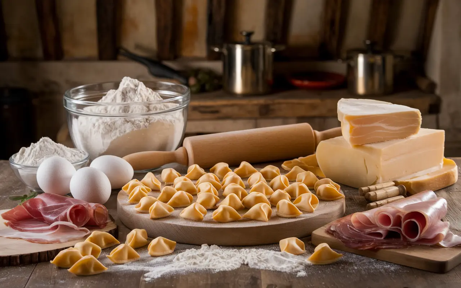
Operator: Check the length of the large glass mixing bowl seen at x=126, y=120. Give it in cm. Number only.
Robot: 18.5
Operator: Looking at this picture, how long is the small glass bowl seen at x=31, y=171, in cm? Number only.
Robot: 10.5
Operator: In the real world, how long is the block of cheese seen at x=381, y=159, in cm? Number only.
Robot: 18.1
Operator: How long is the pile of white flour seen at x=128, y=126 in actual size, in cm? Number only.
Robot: 17.4
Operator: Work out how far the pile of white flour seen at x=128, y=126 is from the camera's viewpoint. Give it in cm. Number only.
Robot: 122.9
